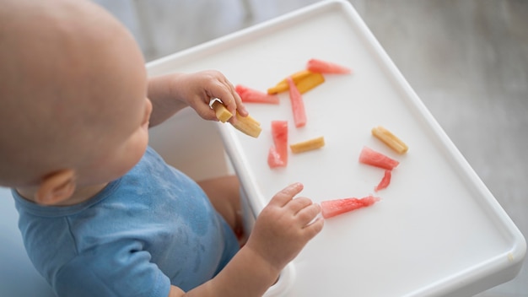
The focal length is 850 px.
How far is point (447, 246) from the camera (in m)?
0.965
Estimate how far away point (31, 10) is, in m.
0.780
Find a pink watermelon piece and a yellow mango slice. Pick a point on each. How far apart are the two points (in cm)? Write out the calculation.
Pink watermelon piece: pixel (345, 205), depth ~ 100.6 cm
Yellow mango slice: pixel (298, 80), depth ~ 113.6 cm
Offset in the image plane ~ 16.6 cm
Depth offset = 113.6 - 100.6 = 13.0 cm
Distance = sqrt(offset in the image plane**2 + depth offset**2) = sqrt(16.6**2 + 13.0**2) = 21.1 cm
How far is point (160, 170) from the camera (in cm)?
106.4
